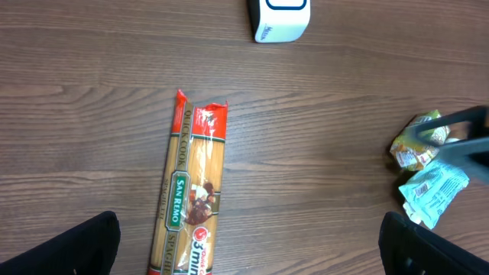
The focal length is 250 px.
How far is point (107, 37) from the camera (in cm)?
37.9
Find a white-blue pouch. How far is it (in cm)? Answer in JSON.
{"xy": [430, 190], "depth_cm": 41.1}
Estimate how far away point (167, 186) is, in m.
0.34
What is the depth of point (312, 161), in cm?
43.4
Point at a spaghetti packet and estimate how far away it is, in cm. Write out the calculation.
Position in the image: (184, 237)
Opposite edges: (163, 182), (220, 191)
Apparent size = sqrt((220 - 163)**2 + (191 - 182)**2) = 58 px
Real size ~ 8.1 cm
Distance from the camera = focal length * real size / apparent size = 250 * 8.1 / 58 = 34.9 cm
